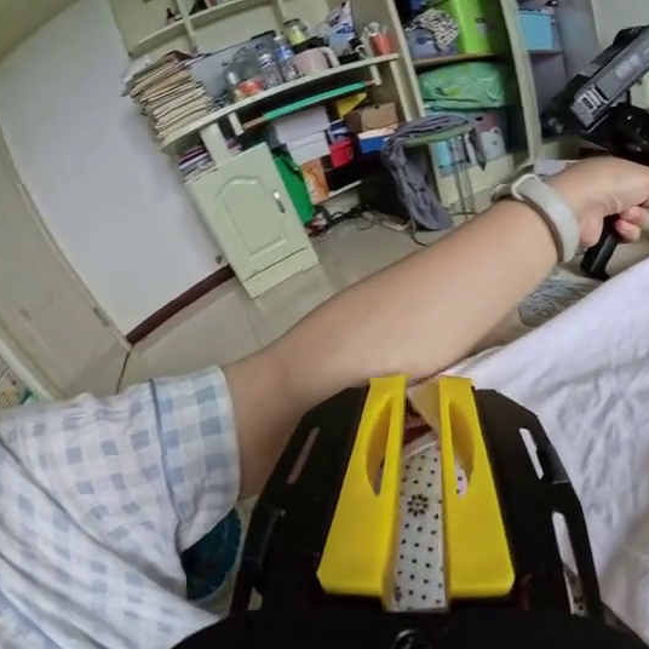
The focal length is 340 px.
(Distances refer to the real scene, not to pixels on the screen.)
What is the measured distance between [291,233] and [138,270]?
4.391 feet

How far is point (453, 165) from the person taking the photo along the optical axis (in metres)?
2.15

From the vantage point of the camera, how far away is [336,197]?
277.5 centimetres

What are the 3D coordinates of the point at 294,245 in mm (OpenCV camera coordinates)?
(-203, -512, 2238)

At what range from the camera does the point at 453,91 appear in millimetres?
2038

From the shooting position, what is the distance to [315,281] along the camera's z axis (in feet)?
6.95

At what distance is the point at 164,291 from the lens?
274.5 centimetres

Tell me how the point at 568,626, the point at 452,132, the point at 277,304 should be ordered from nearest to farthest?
1. the point at 568,626
2. the point at 452,132
3. the point at 277,304

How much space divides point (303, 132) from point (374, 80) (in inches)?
23.31

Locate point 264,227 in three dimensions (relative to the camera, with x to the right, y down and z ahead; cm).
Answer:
(-38.5, -60.2, 212.9)

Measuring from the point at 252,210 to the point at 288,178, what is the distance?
373 millimetres

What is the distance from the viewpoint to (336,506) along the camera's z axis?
0.07 metres

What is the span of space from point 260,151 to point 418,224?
41.10 inches

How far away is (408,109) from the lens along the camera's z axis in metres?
2.04

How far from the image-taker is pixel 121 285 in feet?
8.48

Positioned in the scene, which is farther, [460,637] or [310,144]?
[310,144]

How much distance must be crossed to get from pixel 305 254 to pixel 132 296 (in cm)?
149.7

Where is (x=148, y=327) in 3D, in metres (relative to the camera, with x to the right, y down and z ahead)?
(-1.493, -0.019, 2.774)

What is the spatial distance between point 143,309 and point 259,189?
1.45 m

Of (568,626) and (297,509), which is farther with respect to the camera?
(297,509)

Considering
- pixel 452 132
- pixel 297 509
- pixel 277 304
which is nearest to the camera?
pixel 297 509

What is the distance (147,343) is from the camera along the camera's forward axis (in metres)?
2.63

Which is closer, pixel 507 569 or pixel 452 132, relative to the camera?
pixel 507 569
